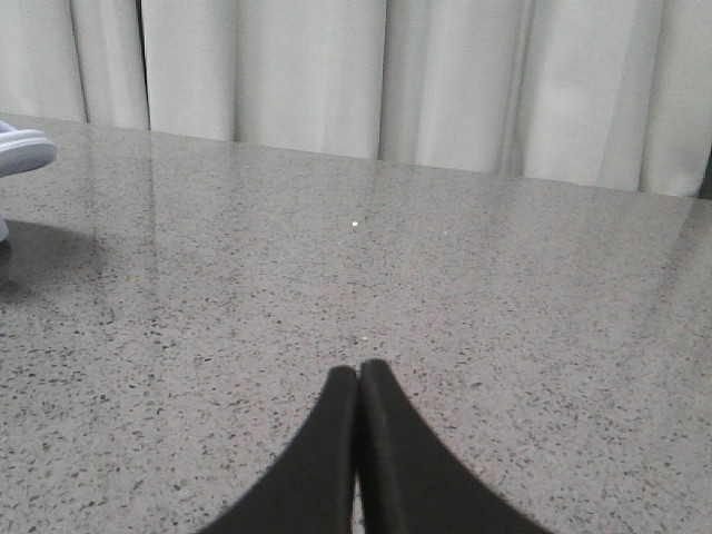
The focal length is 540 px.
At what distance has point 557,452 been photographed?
0.227m

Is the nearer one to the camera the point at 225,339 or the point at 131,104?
the point at 225,339

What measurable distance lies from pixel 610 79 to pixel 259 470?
526 mm

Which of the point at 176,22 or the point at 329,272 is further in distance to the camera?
the point at 176,22

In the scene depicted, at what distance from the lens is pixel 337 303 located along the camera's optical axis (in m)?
0.320

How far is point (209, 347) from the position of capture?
267 mm

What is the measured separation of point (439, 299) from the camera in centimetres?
33.7

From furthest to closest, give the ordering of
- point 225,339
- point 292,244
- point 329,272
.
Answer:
point 292,244
point 329,272
point 225,339

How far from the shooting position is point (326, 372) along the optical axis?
259 mm

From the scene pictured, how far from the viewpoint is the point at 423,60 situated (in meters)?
0.582

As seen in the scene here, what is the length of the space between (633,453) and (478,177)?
1.325 ft

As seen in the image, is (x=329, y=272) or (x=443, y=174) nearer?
(x=329, y=272)

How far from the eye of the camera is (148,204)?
0.430m

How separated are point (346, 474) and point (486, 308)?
0.270 meters

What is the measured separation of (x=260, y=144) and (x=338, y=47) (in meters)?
0.141

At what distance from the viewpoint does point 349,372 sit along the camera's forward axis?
0.109 meters

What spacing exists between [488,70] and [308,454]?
0.556 m

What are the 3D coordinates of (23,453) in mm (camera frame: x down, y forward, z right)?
(72, 199, -122)

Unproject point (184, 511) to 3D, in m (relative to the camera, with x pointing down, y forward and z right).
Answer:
(0.086, 0.184, -0.059)

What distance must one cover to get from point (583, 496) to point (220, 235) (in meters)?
0.279

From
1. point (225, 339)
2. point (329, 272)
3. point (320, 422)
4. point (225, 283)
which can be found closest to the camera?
point (320, 422)

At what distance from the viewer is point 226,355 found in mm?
263

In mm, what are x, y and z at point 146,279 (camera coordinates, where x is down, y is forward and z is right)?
(14, 322, -126)
